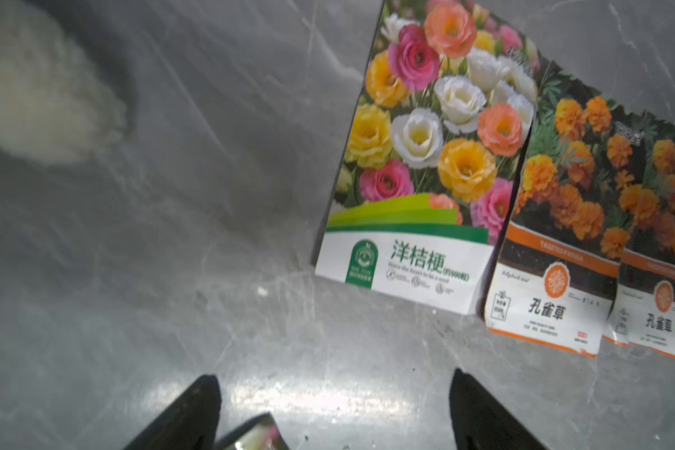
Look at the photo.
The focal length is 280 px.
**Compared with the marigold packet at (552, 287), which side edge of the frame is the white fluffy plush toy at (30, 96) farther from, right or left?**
Right

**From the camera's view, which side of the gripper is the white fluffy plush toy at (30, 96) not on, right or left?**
Right

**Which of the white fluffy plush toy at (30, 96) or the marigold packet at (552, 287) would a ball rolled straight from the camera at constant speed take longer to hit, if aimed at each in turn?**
The marigold packet

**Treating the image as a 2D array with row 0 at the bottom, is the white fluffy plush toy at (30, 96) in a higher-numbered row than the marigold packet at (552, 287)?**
Yes

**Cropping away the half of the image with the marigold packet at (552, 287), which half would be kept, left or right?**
Left

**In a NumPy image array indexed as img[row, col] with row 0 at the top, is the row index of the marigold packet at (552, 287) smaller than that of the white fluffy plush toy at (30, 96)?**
No

